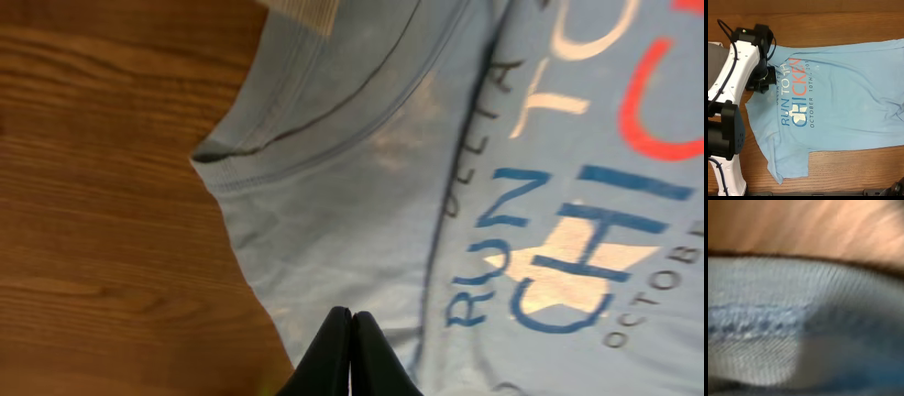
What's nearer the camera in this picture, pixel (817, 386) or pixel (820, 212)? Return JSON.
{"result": "pixel (820, 212)"}

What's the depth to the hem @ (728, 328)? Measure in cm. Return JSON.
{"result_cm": 7.6}

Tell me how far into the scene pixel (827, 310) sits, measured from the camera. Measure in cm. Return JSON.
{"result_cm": 8.1}

